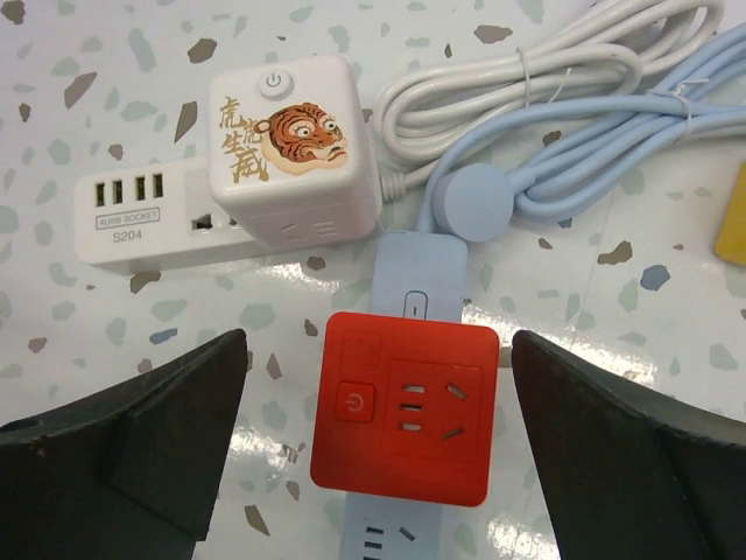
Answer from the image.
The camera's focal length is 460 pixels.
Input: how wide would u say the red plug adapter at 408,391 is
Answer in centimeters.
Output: ~5.7 centimeters
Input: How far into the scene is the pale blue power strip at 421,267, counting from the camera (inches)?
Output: ~8.5 inches
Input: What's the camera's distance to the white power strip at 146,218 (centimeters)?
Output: ~23.0 centimeters
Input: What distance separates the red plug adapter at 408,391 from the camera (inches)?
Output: ~6.0 inches
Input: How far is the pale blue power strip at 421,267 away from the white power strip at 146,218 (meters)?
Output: ~0.140 meters
